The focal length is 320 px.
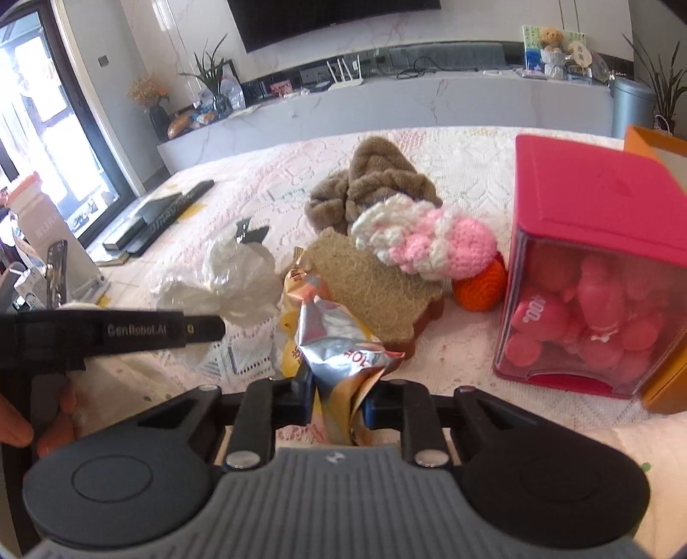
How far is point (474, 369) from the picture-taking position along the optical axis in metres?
0.199

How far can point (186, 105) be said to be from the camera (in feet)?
6.536

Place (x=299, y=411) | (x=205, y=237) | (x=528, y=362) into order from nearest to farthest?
(x=299, y=411)
(x=528, y=362)
(x=205, y=237)

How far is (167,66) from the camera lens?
1737 millimetres

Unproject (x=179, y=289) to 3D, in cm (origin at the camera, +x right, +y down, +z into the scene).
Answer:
(-10.6, 0.0, 19.2)

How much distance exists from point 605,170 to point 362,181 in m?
0.210

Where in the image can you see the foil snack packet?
(331, 340)

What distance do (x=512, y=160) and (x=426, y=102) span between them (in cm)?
131.2

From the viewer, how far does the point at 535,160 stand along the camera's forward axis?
14.2cm

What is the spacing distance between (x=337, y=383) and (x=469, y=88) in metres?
1.674

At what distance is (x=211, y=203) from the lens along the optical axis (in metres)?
0.511

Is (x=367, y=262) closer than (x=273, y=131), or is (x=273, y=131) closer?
(x=367, y=262)

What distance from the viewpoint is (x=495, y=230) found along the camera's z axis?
0.283m

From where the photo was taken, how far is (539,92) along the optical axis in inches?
44.37

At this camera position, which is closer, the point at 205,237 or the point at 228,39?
the point at 205,237

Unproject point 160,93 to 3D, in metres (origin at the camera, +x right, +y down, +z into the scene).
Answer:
(-1.398, -1.519, 1.847)

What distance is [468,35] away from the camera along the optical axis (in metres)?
1.226

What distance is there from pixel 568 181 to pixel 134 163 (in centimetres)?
285.8
